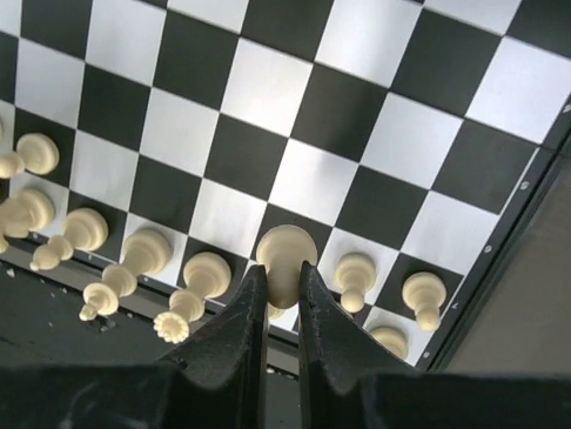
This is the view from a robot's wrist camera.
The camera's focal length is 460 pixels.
How far away does the board at pixel column 275, row 79 sit from the point where this was shot? Answer: around 8.3 in
Looking at this photo, what's the depth of the spot at column 324, row 192? Answer: around 8.9 in
I'd like the distance from the camera to the spot at column 96, row 206. Answer: around 10.0 in
Is the spot at column 215, row 277 farther from the camera than the spot at column 293, row 91, or is it the other way around? Answer: the spot at column 215, row 277
Is the distance from the camera to the spot at column 103, row 101 smaller than the distance from the camera to the spot at column 469, row 354? (yes/no) Answer: yes
Depth reading at the spot at column 112, row 37? Answer: around 8.5 in
From the spot at column 112, row 37, how far is the board at pixel column 275, row 79? Answer: around 3.2 in
